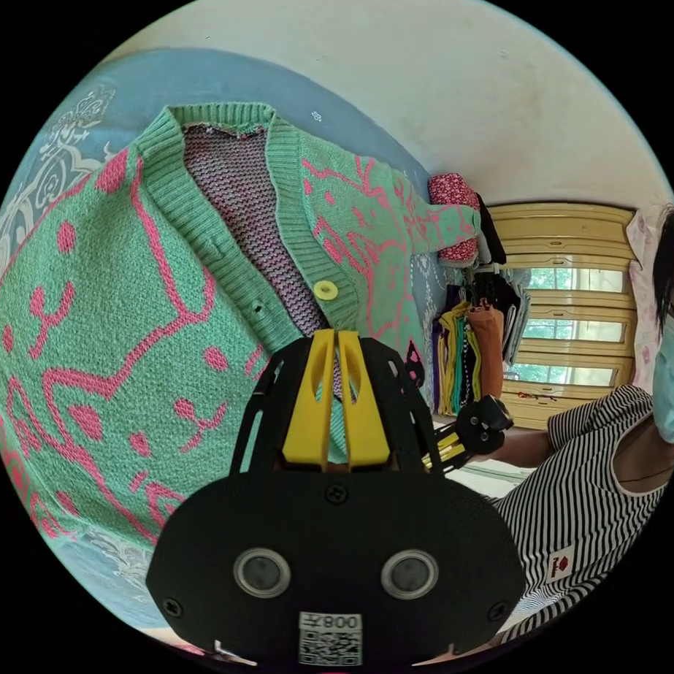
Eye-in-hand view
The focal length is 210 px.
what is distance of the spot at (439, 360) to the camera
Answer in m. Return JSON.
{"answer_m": 0.615}
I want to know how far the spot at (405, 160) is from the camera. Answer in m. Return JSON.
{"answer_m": 0.468}
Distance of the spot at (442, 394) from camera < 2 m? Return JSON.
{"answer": true}
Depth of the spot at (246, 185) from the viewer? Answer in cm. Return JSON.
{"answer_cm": 16.0}
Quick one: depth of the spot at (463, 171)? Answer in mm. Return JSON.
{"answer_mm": 623}
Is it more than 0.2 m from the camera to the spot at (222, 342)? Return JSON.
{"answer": false}
